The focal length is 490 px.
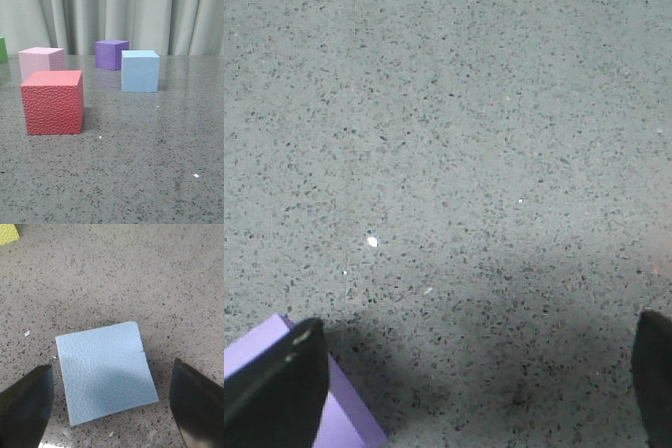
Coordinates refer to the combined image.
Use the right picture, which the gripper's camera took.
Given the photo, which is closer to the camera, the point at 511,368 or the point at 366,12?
the point at 511,368

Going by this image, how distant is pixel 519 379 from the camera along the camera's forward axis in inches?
9.48

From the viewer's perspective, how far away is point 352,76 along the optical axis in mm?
304

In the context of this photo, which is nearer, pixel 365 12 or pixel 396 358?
pixel 396 358

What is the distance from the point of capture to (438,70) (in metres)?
0.30

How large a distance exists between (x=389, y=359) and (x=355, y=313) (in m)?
0.03

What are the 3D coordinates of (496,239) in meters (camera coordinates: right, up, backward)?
(0.026, -0.009, -0.266)

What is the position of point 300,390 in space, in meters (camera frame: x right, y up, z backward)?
(-0.029, -0.033, -0.101)

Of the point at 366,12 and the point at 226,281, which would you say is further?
the point at 366,12

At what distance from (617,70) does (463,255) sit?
0.16 m

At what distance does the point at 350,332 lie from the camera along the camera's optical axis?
250 mm

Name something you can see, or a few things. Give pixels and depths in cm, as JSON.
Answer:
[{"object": "lilac cube", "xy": [343, 428], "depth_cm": 17.8}]

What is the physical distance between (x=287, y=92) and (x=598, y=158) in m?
0.19

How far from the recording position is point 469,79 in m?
0.30

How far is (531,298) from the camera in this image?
0.836 ft

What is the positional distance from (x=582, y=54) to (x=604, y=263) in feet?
0.45

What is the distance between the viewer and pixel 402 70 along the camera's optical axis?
30.6cm

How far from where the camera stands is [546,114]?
29.4 cm
